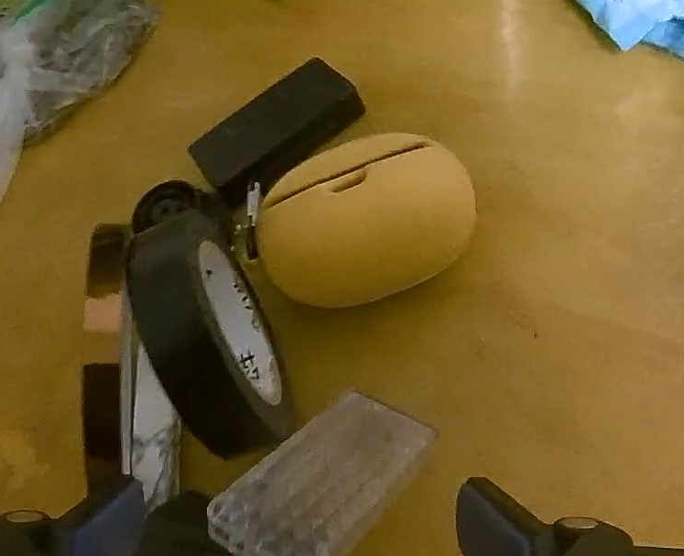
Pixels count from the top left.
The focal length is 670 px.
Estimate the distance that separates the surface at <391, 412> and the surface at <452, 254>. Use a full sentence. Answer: The real-world distance between the surface at <391, 412> and the surface at <452, 254> is approximately 5.4 centimetres.
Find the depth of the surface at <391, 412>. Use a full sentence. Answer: In this image, the depth of the surface at <391, 412> is roughly 20.5 centimetres.
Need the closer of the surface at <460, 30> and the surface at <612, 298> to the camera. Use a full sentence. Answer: Of the surface at <460, 30> and the surface at <612, 298>, the camera is closer to the surface at <612, 298>.
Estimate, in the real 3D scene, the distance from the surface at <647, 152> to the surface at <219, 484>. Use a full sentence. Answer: The 3D distance between the surface at <647, 152> and the surface at <219, 484> comes to 19.2 centimetres.
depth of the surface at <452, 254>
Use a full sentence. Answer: The camera is separated from the surface at <452, 254> by 21.8 centimetres.
